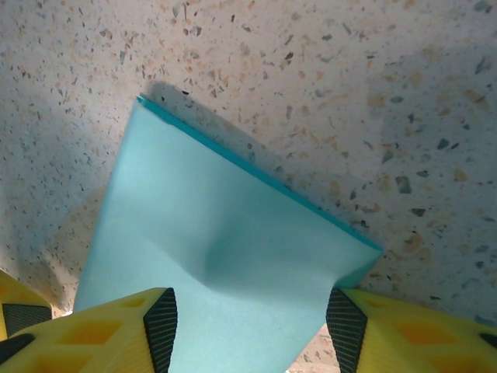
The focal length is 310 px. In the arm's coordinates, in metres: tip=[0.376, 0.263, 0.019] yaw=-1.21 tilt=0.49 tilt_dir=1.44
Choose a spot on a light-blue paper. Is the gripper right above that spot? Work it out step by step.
Light-blue paper: at (194, 221)
Going straight down, the gripper lands at: (262, 292)
Error right in the picture ≈ -0.024 m
Error up in the picture ≈ 0.021 m
Picture right, in the arm's axes = (cos(yaw), sin(yaw)) = (cos(-1.21), sin(-1.21)) = (0.353, -0.936)
Picture up, in the arm's axes = (-sin(yaw), cos(yaw)) = (0.936, 0.353)
Move = error right · picture right + error up · picture up = -0.024 · (0.353, -0.936) + 0.021 · (0.936, 0.353) = (0.011, 0.030) m
Target = tip + move = (0.376, 0.263) + (0.011, 0.030) = (0.387, 0.293) m
Length of the move = √(0.011² + 0.030²) = 0.032 m
Lined up (within 0.02 m)? 0.032 ≥ 0.02, so no
